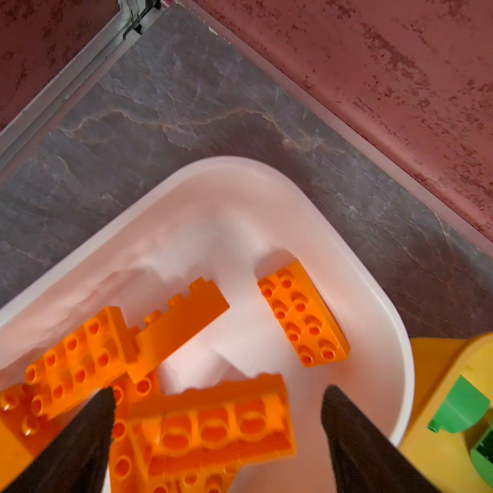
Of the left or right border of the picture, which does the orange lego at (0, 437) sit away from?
Right.
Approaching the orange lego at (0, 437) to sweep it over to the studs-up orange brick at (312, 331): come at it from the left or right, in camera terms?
Left.
